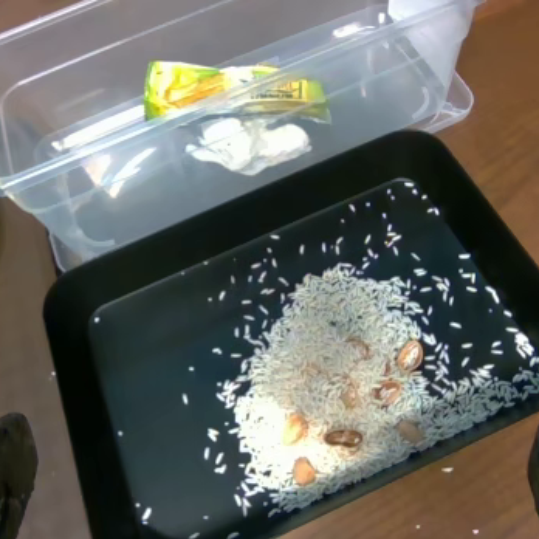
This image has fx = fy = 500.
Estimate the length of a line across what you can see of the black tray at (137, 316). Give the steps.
Real size ≈ 27.2 cm
Edge pixels: (72, 447), (524, 251)
Size in the image = √((524 - 72)² + (447 - 251)²) = 493 px
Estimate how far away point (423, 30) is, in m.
0.306
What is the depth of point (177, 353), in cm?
31.5
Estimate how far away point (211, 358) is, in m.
0.311
